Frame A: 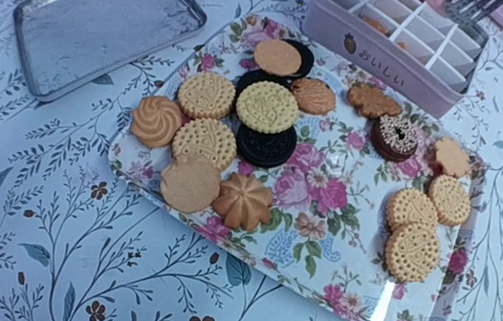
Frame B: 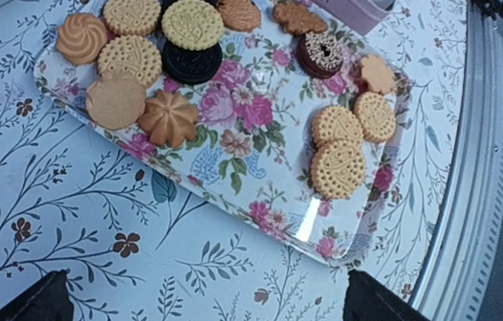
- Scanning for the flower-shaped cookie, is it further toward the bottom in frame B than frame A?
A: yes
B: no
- B
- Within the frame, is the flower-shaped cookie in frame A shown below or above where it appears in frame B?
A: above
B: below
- B
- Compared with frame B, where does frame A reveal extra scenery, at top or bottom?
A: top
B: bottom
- A
